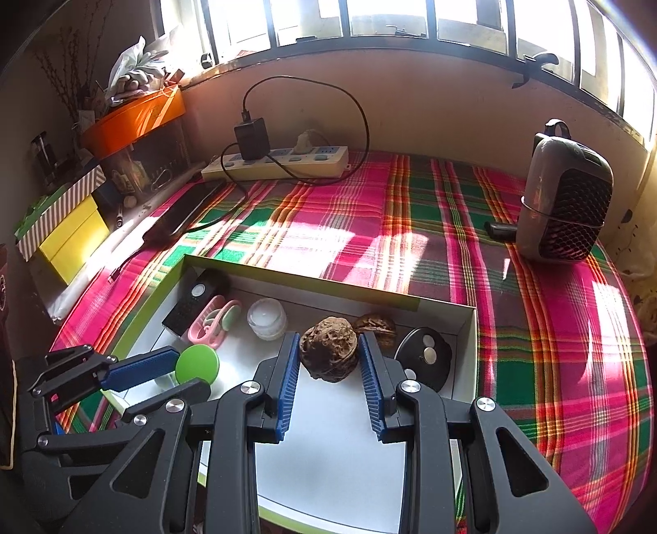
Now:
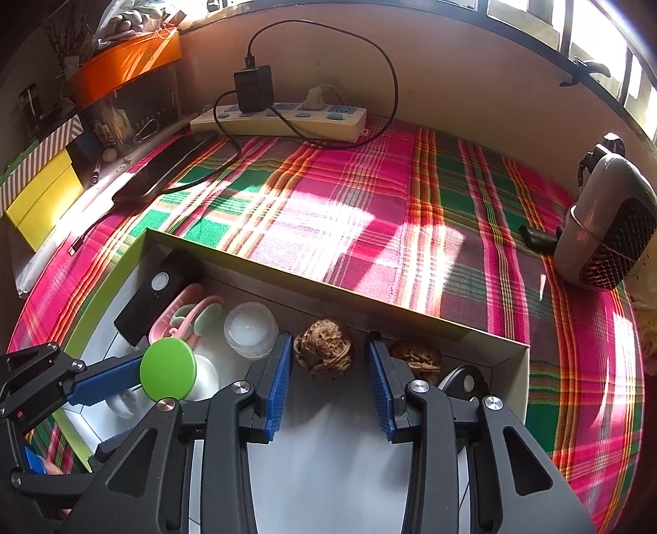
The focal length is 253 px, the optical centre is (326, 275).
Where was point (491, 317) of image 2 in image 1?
[454, 296]
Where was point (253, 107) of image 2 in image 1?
[254, 156]
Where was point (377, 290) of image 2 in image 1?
[357, 283]
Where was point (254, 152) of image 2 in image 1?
[259, 194]
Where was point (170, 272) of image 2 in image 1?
[205, 284]
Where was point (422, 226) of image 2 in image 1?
[393, 236]
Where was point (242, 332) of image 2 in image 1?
[261, 317]
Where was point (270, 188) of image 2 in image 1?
[274, 221]
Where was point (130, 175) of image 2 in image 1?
[155, 218]
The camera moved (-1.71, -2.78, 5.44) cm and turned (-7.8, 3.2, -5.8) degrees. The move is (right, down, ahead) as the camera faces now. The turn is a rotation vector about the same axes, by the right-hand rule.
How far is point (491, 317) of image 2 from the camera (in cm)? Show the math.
Same point in image 1: (454, 296)
Lens distortion: too large to triangulate
Depth ≈ 14.2 cm
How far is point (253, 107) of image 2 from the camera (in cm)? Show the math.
Same point in image 1: (254, 156)
Lens distortion: too large to triangulate
Depth ≈ 28.1 cm
